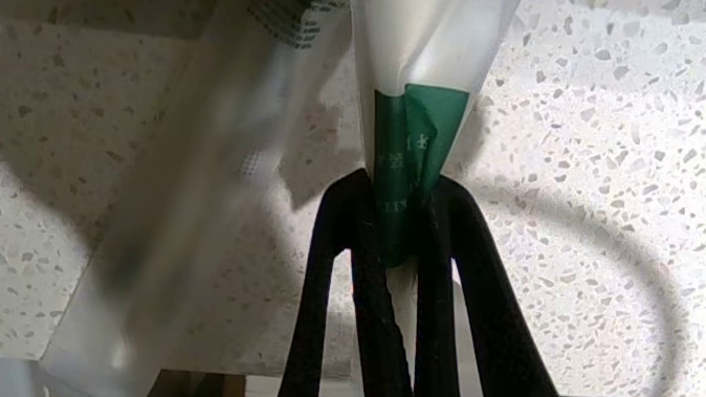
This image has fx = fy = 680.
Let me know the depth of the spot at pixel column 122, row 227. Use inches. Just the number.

8.9

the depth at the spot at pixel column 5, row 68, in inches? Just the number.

7.7

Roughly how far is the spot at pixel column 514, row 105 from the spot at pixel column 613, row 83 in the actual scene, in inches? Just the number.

1.2

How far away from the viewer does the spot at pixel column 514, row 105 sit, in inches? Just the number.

8.3

